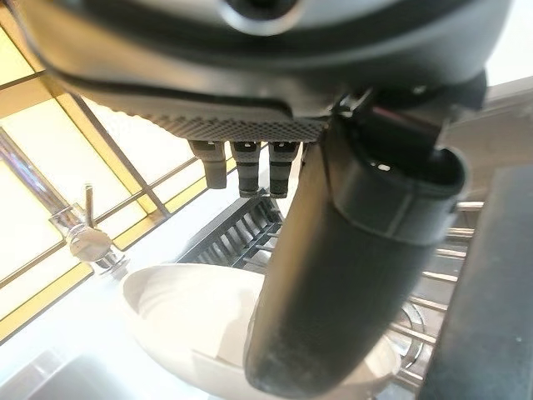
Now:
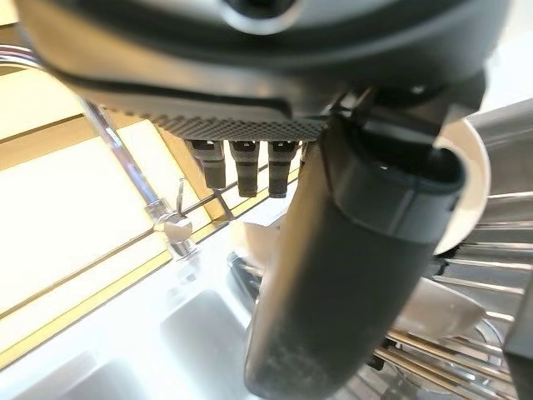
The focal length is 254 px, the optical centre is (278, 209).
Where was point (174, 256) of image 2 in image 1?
[96, 269]
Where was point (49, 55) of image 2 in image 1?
on the gripper
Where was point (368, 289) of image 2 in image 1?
on the gripper
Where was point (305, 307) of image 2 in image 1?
on the gripper
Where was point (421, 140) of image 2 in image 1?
on the gripper
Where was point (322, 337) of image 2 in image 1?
on the gripper
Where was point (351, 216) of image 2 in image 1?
on the gripper
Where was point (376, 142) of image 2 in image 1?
on the gripper
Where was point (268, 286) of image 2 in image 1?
on the gripper
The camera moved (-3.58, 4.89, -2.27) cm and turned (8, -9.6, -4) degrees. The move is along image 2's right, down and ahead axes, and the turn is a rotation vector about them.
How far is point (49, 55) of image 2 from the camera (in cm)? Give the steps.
Same point in image 1: it moves with the camera, so can't triangulate
Estimated depth ≈ 4.7 cm
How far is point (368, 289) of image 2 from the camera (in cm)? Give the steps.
Same point in image 1: it moves with the camera, so can't triangulate
Estimated depth ≈ 5.9 cm
